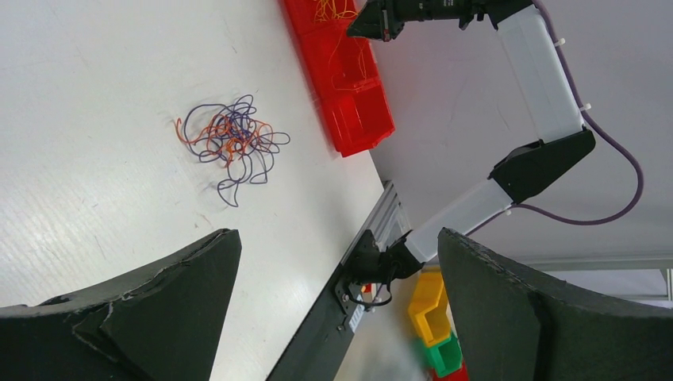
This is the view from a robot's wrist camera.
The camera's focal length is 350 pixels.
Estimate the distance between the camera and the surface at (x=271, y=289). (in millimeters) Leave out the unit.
509
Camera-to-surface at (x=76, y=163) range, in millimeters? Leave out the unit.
323
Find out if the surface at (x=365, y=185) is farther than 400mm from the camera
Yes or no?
yes
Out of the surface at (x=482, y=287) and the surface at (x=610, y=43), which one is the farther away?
surface at (x=610, y=43)
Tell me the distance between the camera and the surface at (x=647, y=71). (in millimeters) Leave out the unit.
614
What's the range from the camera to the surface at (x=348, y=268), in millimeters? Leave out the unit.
684
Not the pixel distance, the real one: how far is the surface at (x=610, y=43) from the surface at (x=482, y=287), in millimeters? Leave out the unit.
743
